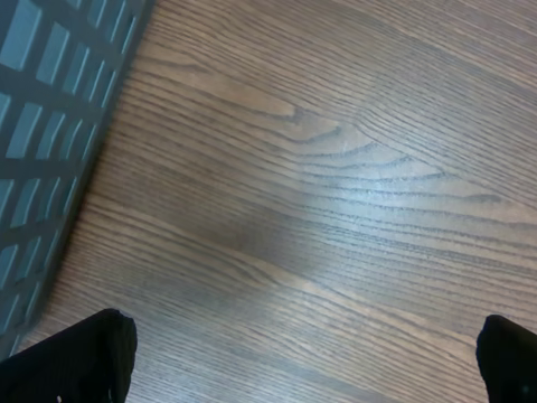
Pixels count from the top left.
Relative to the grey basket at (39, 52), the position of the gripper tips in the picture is lower.
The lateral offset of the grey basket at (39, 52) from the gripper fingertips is 10.9 cm left.
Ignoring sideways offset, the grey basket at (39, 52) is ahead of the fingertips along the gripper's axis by 9.1 cm.
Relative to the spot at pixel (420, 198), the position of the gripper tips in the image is lower.
